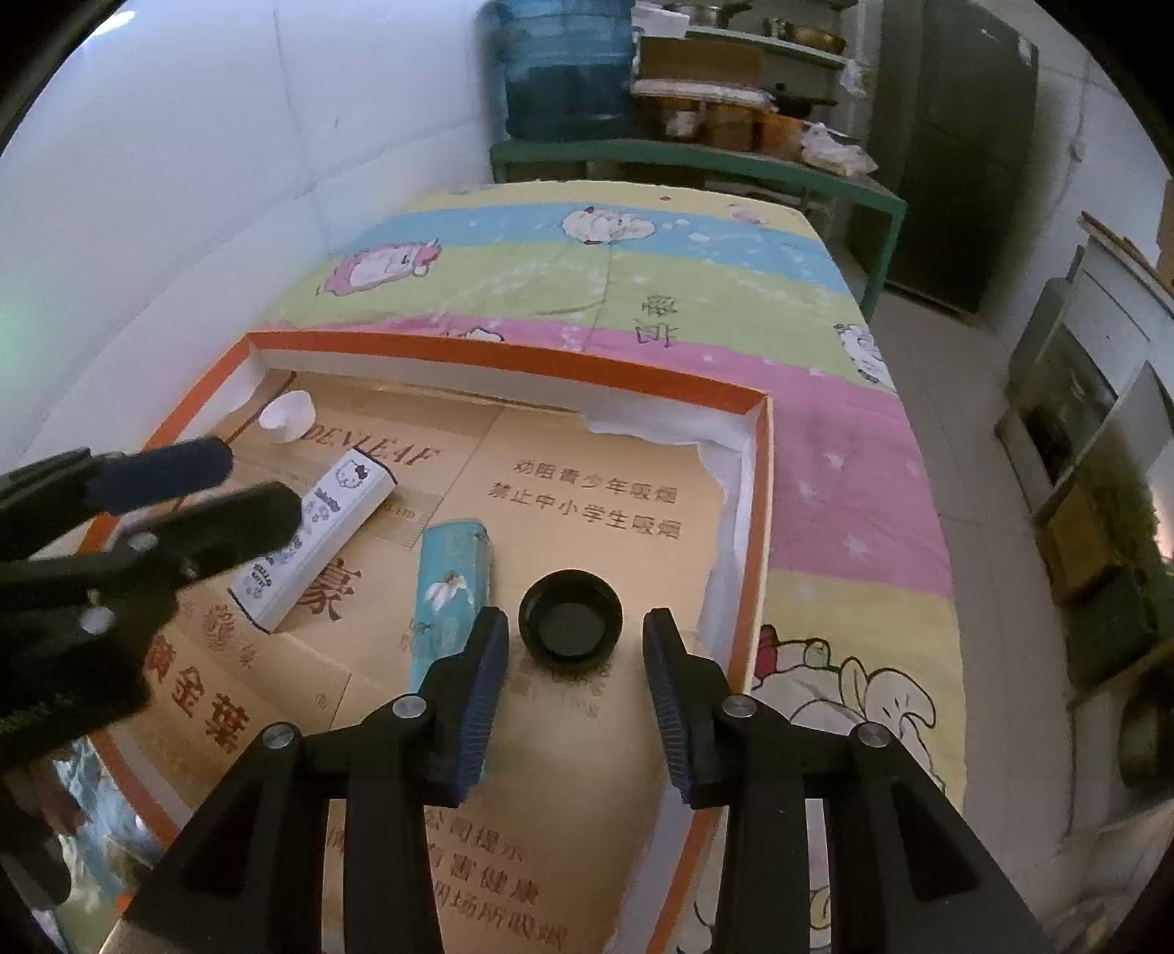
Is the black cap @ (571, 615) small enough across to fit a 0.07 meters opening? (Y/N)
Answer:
Y
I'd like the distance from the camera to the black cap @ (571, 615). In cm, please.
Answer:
13.6 centimeters
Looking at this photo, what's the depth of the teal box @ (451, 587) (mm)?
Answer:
133 millimeters
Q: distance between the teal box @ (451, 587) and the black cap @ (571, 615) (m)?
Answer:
0.038 meters
